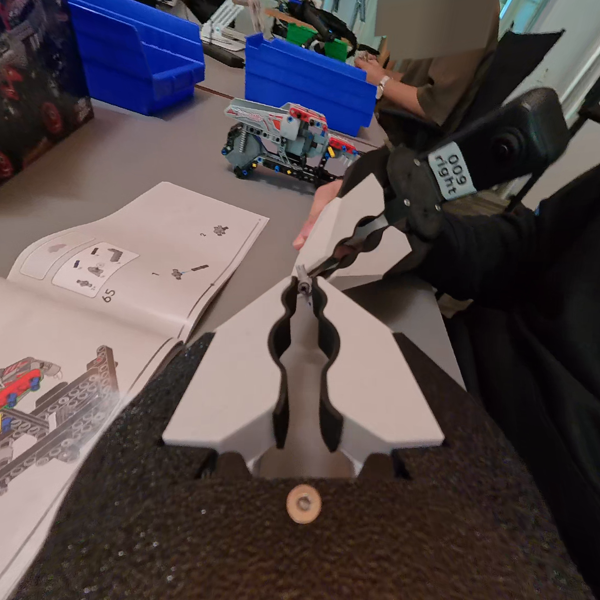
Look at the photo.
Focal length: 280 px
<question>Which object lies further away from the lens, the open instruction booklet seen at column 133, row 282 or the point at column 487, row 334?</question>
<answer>The point at column 487, row 334</answer>
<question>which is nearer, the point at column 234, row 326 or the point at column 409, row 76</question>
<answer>The point at column 234, row 326</answer>
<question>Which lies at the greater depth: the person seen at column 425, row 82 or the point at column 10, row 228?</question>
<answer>The person seen at column 425, row 82</answer>
